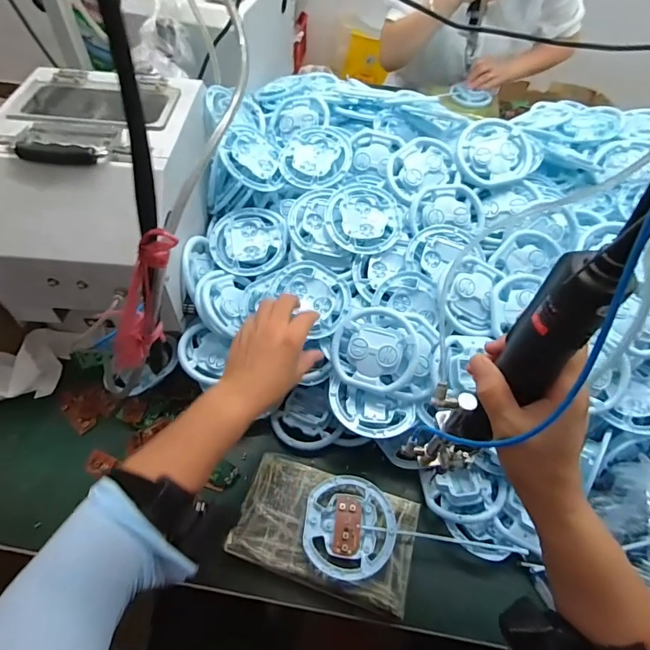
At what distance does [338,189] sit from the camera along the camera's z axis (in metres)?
0.604

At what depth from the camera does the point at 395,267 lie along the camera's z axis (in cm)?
57.7

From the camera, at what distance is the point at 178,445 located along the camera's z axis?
0.371 m

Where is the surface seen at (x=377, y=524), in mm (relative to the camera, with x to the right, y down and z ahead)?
(61, 230, 496)

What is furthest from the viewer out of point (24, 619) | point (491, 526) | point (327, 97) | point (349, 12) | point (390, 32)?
point (349, 12)

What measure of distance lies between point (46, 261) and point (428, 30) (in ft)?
3.276

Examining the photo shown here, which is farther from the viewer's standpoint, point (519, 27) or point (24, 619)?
point (519, 27)

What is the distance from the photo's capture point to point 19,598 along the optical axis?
29.0 cm

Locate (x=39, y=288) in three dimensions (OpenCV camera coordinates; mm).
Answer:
(-368, -47, 554)

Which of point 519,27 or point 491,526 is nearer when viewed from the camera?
point 491,526

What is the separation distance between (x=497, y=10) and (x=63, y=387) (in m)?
1.255

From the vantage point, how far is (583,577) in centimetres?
29.0

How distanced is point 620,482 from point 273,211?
56.1 cm

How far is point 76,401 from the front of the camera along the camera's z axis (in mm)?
581

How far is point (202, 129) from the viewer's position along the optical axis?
0.599 meters

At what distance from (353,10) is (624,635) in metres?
2.255

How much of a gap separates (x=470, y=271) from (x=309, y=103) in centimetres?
38.1

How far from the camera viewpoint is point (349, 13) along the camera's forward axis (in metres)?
1.893

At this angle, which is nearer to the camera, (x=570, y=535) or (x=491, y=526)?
(x=570, y=535)

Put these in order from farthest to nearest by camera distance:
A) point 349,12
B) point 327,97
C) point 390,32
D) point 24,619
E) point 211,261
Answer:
point 349,12 → point 390,32 → point 327,97 → point 211,261 → point 24,619

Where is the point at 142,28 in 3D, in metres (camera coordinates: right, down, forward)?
(-0.306, -0.498, 0.722)

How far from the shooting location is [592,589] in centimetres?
28.7

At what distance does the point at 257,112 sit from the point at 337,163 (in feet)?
0.566
